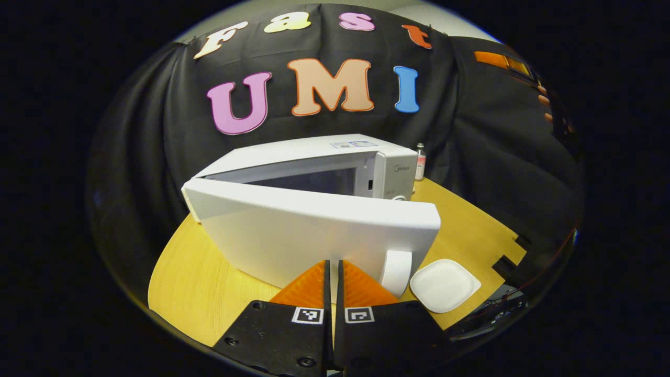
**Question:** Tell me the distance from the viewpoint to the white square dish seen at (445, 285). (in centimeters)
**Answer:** 23.0 cm.

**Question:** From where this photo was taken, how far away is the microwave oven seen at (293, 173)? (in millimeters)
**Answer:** Roughly 263 mm.

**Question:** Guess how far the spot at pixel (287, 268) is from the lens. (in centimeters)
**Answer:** Around 19.4 cm.

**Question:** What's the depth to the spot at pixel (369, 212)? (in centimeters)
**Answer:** The camera is 12.1 cm from the spot at pixel (369, 212).

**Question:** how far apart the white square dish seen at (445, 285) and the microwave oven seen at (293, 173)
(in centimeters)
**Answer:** I'd say 38.4 cm.

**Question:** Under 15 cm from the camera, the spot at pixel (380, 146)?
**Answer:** No.

